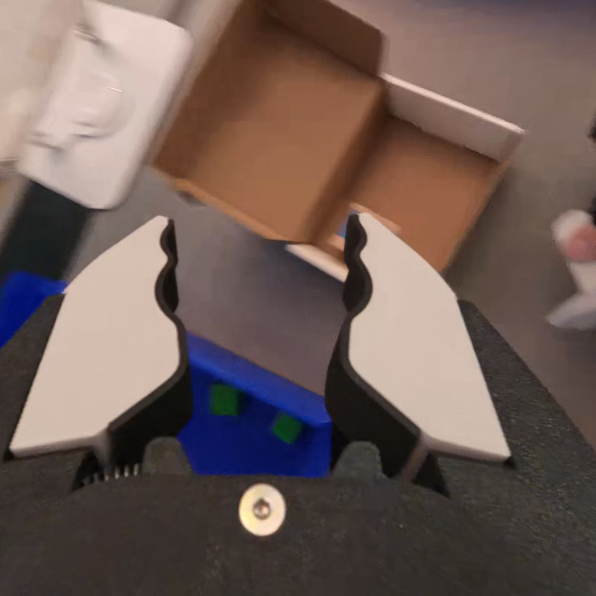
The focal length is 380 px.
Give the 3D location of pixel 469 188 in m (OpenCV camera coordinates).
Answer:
(0.141, -0.097, 0.322)

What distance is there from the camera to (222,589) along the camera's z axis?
0.05 meters

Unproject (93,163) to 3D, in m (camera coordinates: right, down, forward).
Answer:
(-0.237, -0.157, 0.396)

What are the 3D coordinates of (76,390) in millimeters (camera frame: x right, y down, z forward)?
(-40, 16, 68)

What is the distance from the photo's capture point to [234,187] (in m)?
0.29

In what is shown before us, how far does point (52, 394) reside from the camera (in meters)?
0.07

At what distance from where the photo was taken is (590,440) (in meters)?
0.32

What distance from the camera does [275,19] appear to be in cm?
26.1

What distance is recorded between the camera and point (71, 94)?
1.296 ft

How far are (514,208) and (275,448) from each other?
289mm

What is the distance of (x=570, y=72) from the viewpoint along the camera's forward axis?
30.4cm

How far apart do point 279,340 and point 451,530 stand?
311 millimetres

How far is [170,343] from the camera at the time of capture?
0.08 meters

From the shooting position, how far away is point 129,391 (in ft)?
0.23
